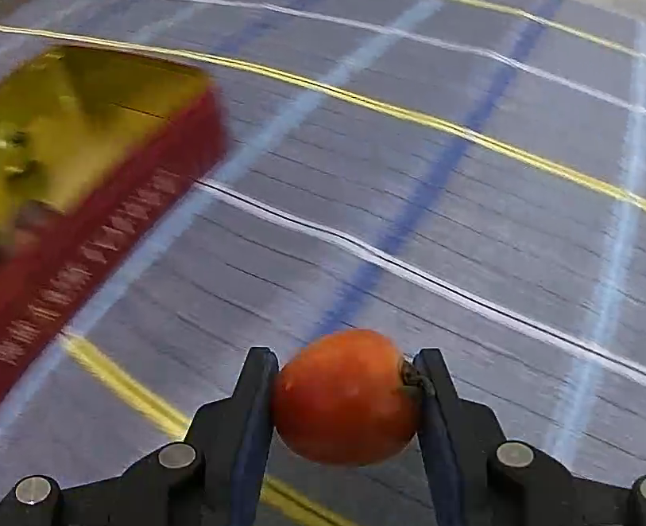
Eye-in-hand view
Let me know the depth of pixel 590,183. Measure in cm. 24 cm
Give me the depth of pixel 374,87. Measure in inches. 12 in
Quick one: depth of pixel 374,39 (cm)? 36 cm
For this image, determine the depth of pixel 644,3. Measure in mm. 596 mm
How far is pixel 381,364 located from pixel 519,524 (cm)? 5 cm
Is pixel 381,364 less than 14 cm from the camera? Yes
